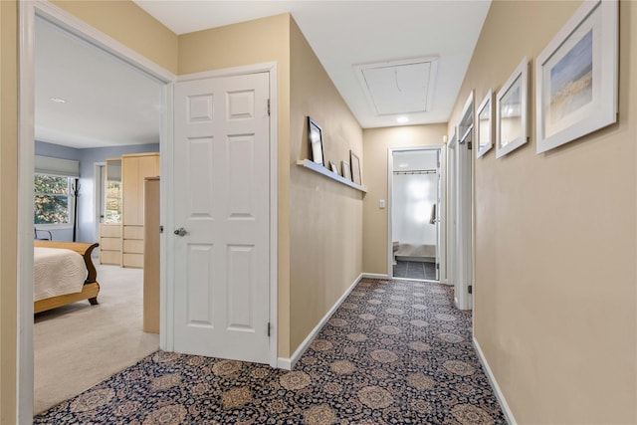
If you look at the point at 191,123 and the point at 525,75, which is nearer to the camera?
the point at 525,75

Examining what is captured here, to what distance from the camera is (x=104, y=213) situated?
6754mm

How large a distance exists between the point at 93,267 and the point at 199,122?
2.59 meters

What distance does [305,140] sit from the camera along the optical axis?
238cm

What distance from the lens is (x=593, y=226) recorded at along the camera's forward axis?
0.86 m

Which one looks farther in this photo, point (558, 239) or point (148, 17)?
point (148, 17)

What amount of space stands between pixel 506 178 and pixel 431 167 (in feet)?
17.8

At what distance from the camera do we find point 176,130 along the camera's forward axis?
7.55 ft

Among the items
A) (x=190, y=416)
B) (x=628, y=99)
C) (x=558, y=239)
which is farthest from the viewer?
(x=190, y=416)

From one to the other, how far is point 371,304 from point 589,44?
306 cm

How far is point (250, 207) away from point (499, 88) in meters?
1.70

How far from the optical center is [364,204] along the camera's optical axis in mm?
4941

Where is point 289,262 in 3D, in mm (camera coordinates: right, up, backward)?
(-196, -333, -2066)

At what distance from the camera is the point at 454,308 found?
3.37m

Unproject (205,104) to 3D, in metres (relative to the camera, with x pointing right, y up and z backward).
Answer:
(-0.82, 0.79, -2.25)

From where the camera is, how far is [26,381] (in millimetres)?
1351

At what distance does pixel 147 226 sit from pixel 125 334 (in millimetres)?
969

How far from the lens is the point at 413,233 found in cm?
679

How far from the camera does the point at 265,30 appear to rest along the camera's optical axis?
2.12 m

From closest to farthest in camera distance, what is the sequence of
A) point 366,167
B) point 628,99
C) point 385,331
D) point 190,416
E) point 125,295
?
point 628,99 → point 190,416 → point 385,331 → point 125,295 → point 366,167

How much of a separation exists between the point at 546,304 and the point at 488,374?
1.04 meters

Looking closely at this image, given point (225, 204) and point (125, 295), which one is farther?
point (125, 295)

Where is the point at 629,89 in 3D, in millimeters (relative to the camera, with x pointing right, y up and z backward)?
(725, 288, -721)
